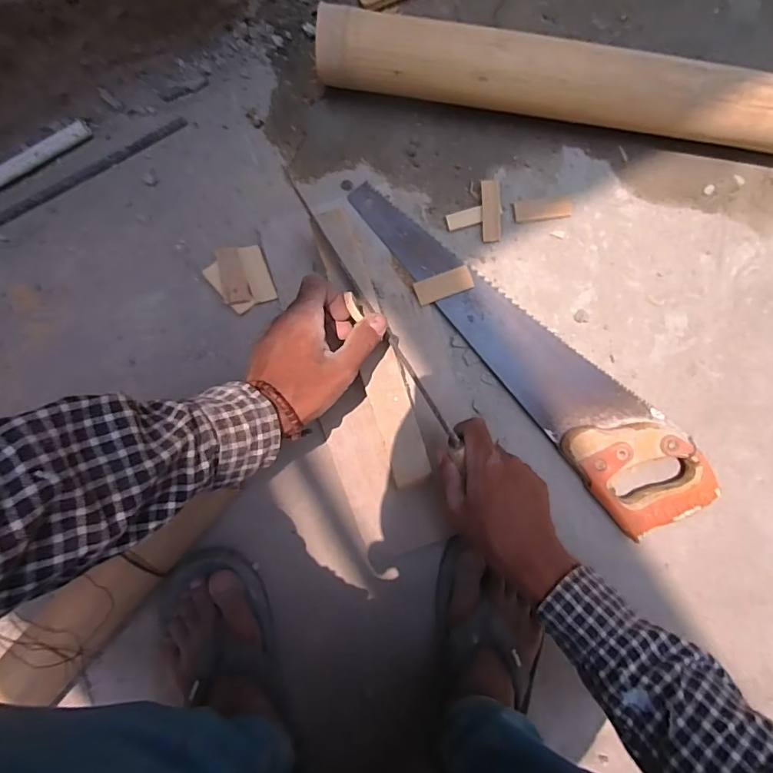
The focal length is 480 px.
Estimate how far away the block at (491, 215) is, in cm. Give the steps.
Opposite edges: (490, 179), (492, 243)
Actual size ≈ 6.9 cm
Size in the image = √((492 − 490)² + (243 − 179)²) = 64 px
Depth = focal length × actual size / size in the image = 480 × 6.9 / 64 = 51.8 cm
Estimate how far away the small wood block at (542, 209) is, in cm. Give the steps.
Opposite edges: (513, 213), (572, 206)
Actual size ≈ 6.6 cm
Size in the image = √((572 − 513)² + (213 − 206)²) = 59 px
Depth = focal length × actual size / size in the image = 480 × 6.6 / 59 = 53.7 cm
